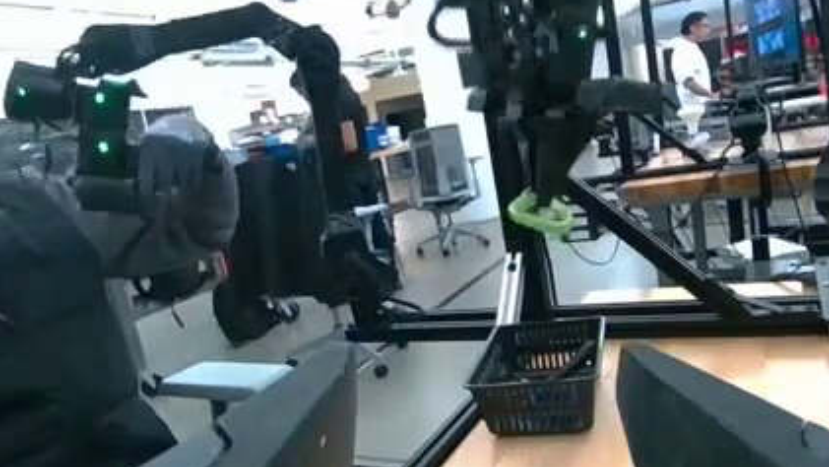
Input: How much does the wrist need to advance for the fingertips to be even with the black basket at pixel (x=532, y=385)?
Output: 13.8 inches
Input: wrist camera vertical offset from the gripper axis to the black basket
Output: down: 8.5 inches
Input: The black basket on the left side of the tool? (Y/N)
Output: N
